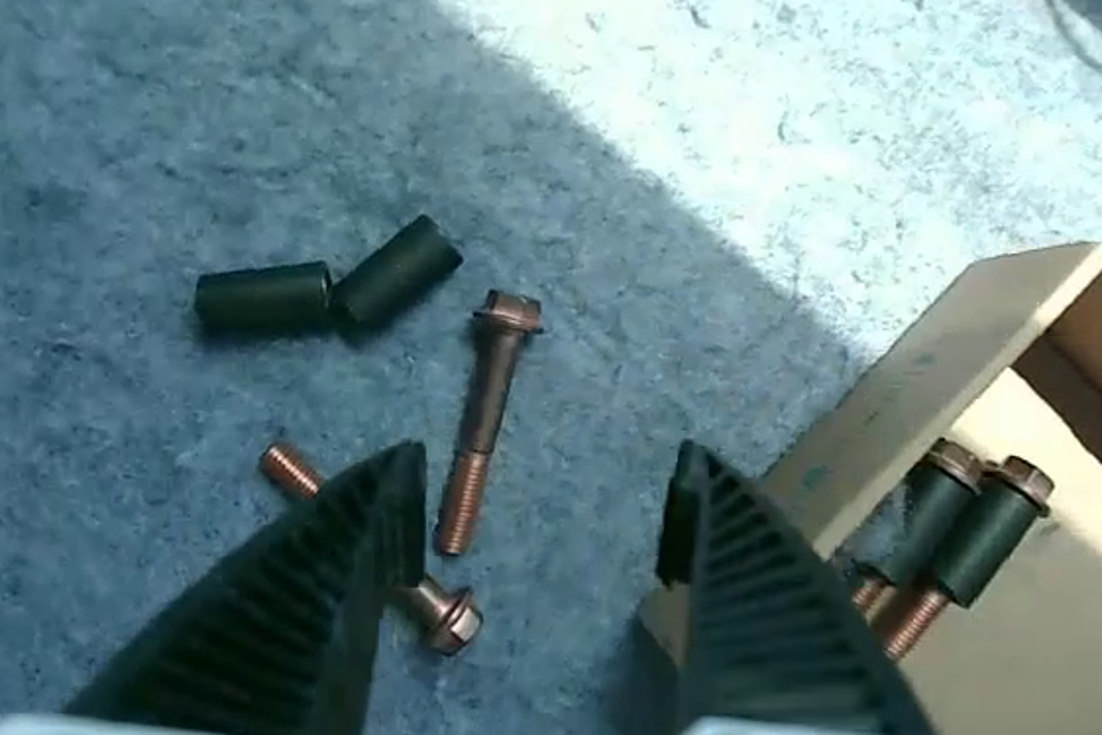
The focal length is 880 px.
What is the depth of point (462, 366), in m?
0.254
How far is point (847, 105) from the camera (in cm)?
27.3
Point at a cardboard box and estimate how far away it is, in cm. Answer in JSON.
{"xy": [994, 372], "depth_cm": 21.5}
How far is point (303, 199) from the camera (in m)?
0.252
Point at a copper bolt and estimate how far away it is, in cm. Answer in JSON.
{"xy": [505, 319], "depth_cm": 24.0}
